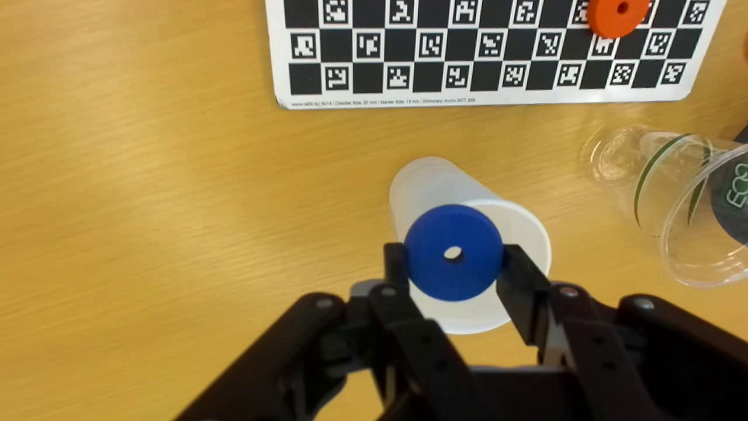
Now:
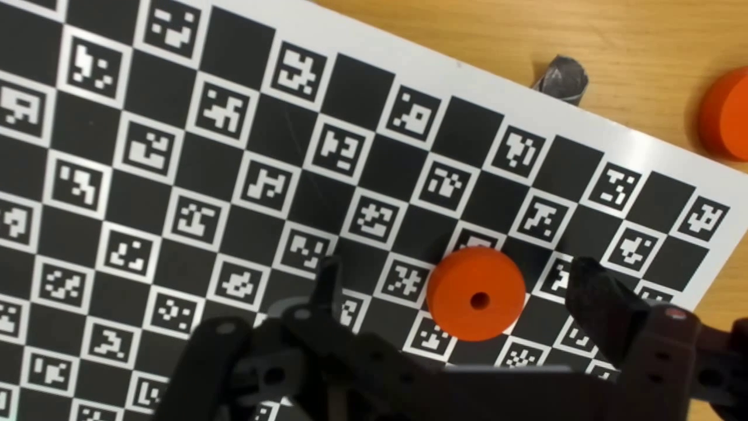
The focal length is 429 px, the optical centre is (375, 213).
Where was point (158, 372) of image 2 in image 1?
[431, 25]
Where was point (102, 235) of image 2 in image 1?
out of view
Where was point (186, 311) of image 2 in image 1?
out of view
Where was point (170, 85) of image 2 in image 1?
out of view
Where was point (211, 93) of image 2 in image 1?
out of view
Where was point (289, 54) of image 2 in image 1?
out of view
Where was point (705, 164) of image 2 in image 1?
out of view
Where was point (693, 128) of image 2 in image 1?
out of view
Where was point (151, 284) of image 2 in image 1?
out of view
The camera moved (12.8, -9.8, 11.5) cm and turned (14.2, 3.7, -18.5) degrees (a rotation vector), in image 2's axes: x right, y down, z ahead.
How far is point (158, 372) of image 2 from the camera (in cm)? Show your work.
In image 1: (431, 25)
Lens distortion: small
With the camera's turn undone = (431, 25) rotated by (-14.2, -3.7, 18.5) degrees = (437, 161)
Shift in x = 437 − 158 = 279 px
Pixels from centre = 437 − 375 = 62 px
Depth = (focal length × move right − pixels from centre × move ahead) / shift = (429 × 12.8 − 62 × 11.5) / 279 = (5491.2 − 713) / 279 = 4778.2 / 279 = 17.1 cm
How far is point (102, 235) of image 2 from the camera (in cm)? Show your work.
In image 1: out of view, so can't triangulate
Depth ≈ 15.2 cm
